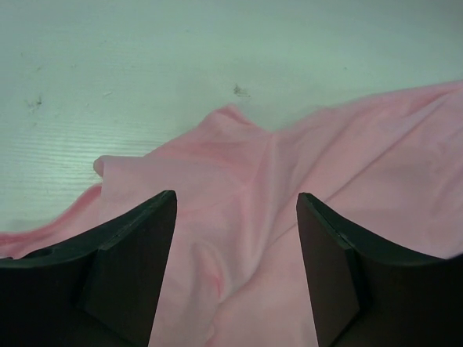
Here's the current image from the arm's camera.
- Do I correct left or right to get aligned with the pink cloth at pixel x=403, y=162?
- Right.
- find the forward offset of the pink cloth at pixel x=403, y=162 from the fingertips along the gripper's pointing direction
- 0.150 m.
